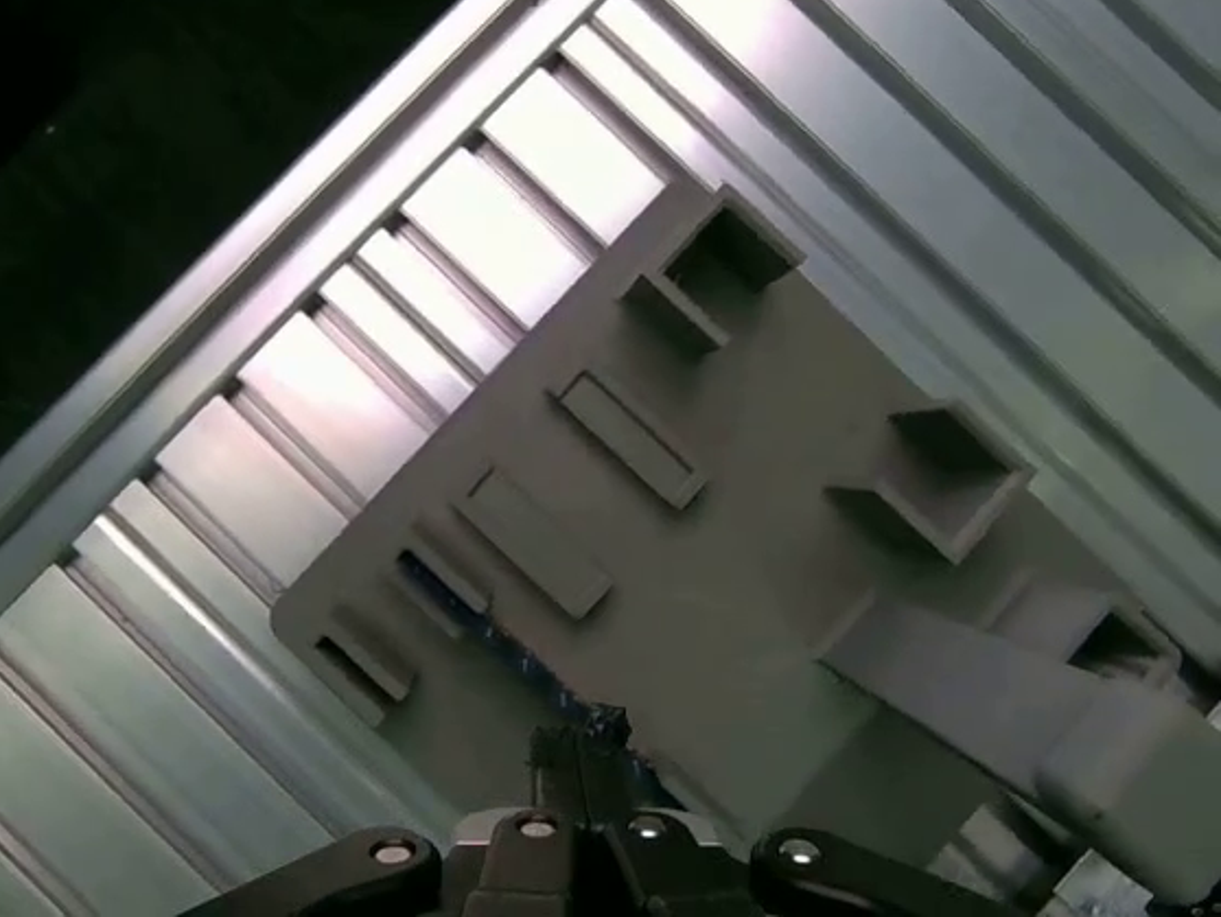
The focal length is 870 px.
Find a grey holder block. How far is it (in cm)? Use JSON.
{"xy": [946, 480], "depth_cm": 28.2}
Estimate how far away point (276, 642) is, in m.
0.288
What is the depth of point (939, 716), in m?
0.204
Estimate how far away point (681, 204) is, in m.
0.296
